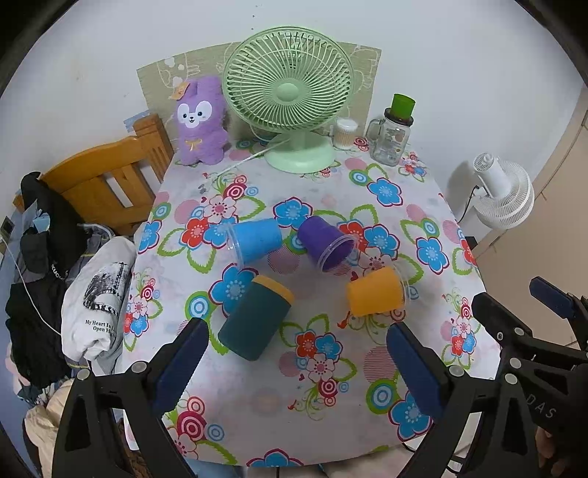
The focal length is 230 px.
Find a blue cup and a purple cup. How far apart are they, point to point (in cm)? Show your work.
Blue cup: at (252, 239), depth ≈ 33.2 cm
Purple cup: at (327, 246), depth ≈ 31.6 cm
Difference across the image ≈ 11.0 cm
Depth difference = 33.2 − 31.6 = 1.6 cm
Straight-line distance = √(difference across the image² + depth difference²) = √(11.0² + 1.6²) = 11.1 cm
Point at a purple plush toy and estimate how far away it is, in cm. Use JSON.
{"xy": [201, 107], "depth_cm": 39.7}
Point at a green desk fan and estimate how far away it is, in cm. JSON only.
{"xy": [289, 78], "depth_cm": 26.3}
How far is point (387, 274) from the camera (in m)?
0.301
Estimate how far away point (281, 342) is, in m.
0.314
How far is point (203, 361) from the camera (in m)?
0.294
